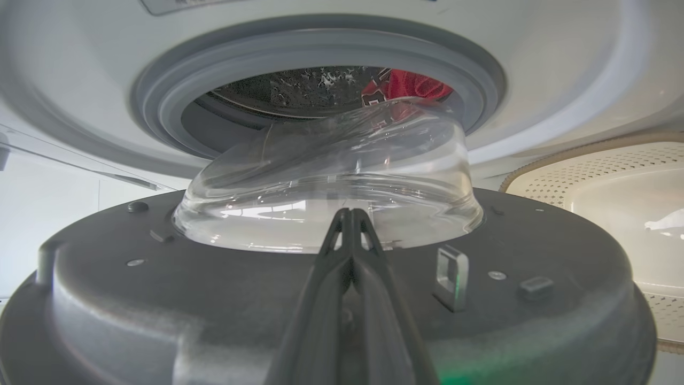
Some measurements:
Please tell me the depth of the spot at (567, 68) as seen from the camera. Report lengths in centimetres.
15.8 centimetres or so.
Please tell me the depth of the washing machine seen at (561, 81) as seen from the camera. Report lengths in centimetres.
17.3 centimetres or so.
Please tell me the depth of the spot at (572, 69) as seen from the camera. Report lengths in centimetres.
16.0 centimetres or so.
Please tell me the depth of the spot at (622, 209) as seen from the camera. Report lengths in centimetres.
35.2 centimetres or so.
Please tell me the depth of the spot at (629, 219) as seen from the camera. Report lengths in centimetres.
34.8 centimetres or so.
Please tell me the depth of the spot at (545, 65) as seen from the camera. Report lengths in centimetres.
15.5 centimetres or so.
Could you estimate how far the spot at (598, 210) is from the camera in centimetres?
About 37.7 centimetres.
